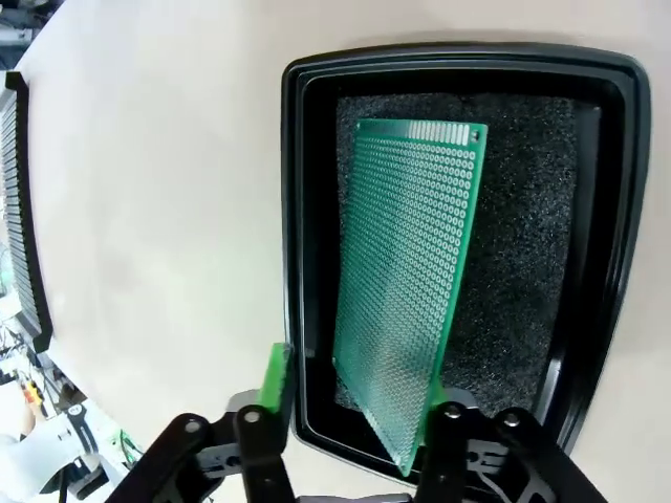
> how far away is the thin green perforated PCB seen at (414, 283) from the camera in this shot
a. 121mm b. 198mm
a. 121mm
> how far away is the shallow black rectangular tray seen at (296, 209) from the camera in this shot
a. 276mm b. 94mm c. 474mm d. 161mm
d. 161mm
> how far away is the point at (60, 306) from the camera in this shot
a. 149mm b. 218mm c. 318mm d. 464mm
d. 464mm
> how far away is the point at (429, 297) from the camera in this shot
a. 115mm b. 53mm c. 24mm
a. 115mm
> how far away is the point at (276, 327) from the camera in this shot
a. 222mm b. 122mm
a. 222mm
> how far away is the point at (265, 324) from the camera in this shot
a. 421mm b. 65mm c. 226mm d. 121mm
c. 226mm
